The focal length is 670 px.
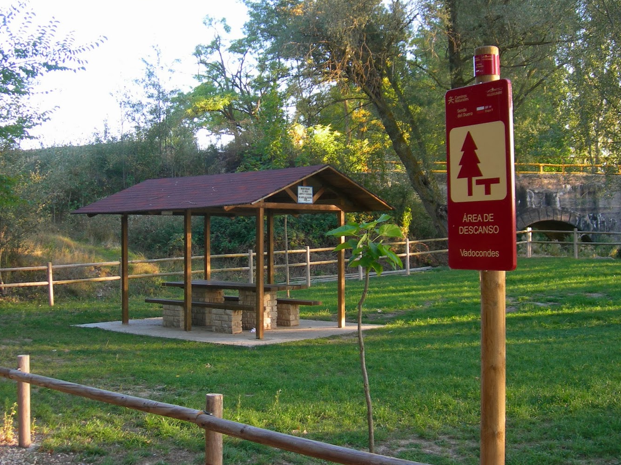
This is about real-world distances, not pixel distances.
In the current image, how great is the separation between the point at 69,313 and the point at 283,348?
6793 mm

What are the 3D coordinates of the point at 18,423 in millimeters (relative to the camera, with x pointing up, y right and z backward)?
(-1701, -2590, -5904)

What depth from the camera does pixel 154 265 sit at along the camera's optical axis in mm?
20697

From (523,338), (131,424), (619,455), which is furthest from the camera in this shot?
(523,338)

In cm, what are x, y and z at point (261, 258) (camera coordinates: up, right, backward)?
(-42, -80, -1092)

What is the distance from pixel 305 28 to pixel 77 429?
15443 millimetres

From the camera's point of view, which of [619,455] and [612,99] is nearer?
[619,455]

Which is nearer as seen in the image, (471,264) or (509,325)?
(471,264)

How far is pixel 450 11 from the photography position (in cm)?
2014

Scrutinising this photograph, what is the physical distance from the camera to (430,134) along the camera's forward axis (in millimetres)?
23154

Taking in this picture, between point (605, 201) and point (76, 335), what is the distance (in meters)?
27.2

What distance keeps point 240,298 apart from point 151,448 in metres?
7.25

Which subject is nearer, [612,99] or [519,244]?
[612,99]

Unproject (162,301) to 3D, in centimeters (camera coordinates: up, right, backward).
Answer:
(-138, -298, -1338)

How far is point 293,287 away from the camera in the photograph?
497 inches

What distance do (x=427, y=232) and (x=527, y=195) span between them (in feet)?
18.4

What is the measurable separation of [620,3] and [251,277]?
11.9m

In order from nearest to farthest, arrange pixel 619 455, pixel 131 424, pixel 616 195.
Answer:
pixel 619 455 → pixel 131 424 → pixel 616 195

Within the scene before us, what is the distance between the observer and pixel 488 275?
3266 millimetres

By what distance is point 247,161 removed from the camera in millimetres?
26185

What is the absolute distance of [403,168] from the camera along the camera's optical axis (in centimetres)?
2812

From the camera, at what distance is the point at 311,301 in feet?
41.2

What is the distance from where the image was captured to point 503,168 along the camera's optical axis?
3.05 metres
